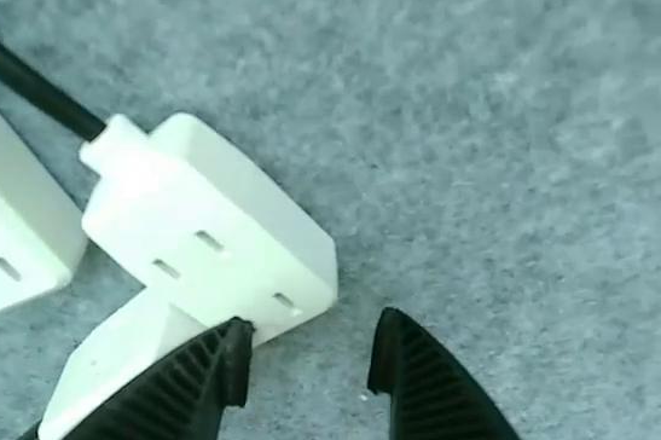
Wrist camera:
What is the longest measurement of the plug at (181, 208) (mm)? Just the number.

76

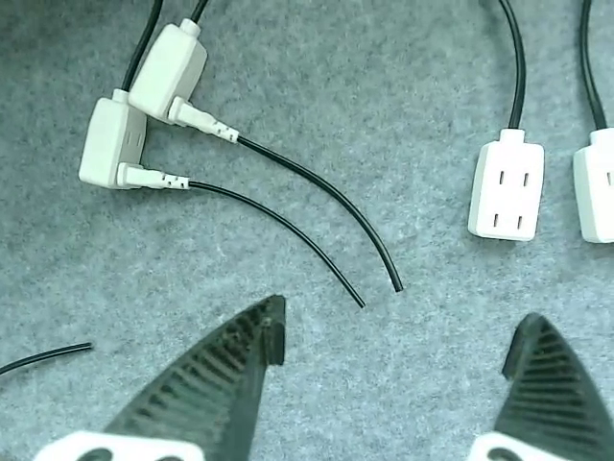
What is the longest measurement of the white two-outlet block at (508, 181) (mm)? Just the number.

56

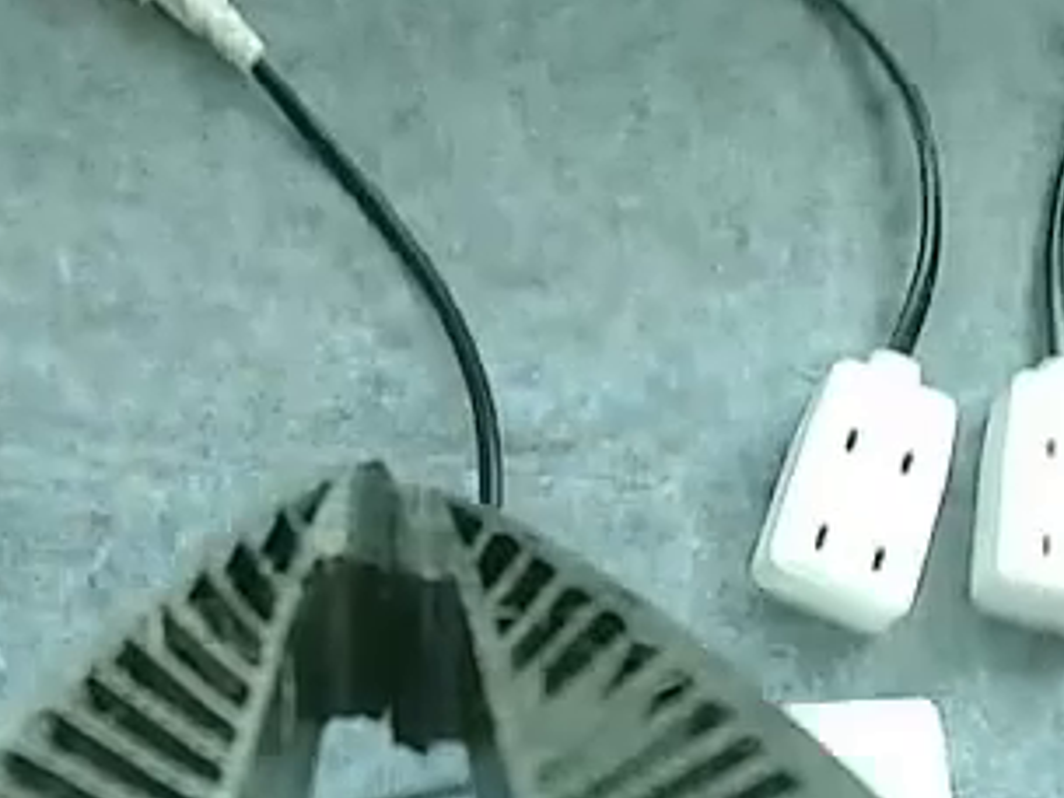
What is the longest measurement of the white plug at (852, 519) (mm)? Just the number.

58

